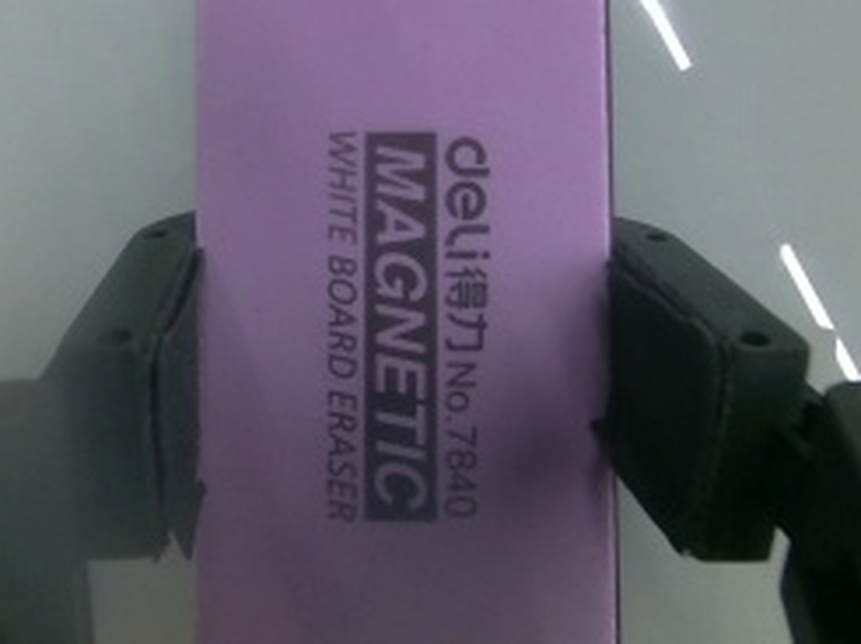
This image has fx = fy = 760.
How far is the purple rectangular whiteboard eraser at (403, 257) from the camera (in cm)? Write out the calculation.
Actual size ≈ 4.2 cm
Edge pixels: (204, 257), (607, 257)
Size in the image = 607 − 204 = 403 px
Distance = focal length × actual size ÷ size in the image = 760 × 4.2 ÷ 403 = 7.9 cm
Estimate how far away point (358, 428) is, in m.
0.078
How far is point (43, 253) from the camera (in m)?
0.148
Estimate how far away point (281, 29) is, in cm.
8.0
